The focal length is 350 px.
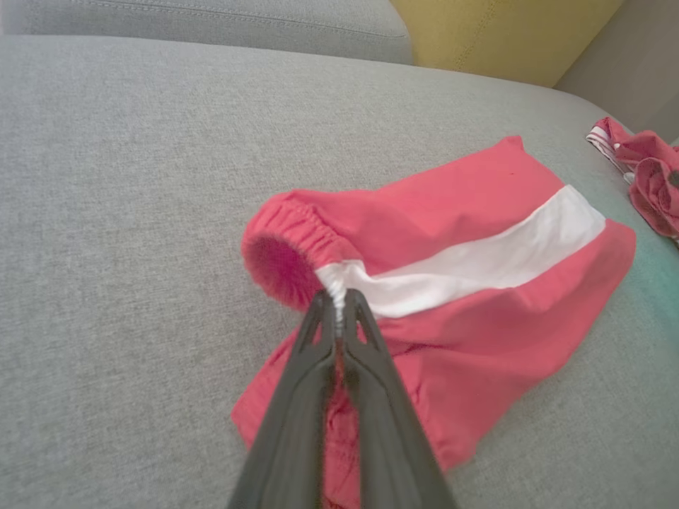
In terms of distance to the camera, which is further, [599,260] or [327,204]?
[599,260]

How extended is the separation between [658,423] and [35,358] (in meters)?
0.344

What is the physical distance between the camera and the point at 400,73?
1.214 feet

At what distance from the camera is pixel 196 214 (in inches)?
7.11

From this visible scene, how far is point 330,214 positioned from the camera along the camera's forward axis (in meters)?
0.120

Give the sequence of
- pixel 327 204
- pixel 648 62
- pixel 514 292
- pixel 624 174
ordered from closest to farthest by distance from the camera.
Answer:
pixel 327 204
pixel 514 292
pixel 624 174
pixel 648 62

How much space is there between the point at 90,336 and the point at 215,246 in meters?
0.066

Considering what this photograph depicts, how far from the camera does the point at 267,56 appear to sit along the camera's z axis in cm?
31.5

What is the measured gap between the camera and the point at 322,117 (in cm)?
26.6

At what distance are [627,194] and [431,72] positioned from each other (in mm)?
252

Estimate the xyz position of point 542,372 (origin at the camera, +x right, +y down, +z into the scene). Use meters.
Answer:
(0.098, 0.057, 0.163)

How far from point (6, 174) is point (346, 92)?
0.799 feet

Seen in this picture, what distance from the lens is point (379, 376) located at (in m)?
0.072

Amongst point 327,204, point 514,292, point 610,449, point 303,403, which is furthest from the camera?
point 610,449

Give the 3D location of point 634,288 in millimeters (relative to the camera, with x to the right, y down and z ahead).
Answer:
(237, 27, 271)

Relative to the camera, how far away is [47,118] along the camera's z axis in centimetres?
19.1

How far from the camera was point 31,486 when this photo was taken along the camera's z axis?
0.344 ft

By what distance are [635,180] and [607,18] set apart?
48.0 centimetres

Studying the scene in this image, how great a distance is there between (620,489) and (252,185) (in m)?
0.271

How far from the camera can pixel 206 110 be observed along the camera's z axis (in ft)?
0.764

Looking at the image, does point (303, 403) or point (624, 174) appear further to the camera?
point (624, 174)

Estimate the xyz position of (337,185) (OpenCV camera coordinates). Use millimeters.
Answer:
(-1, -44, 224)

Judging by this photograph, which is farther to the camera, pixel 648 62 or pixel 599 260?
pixel 648 62
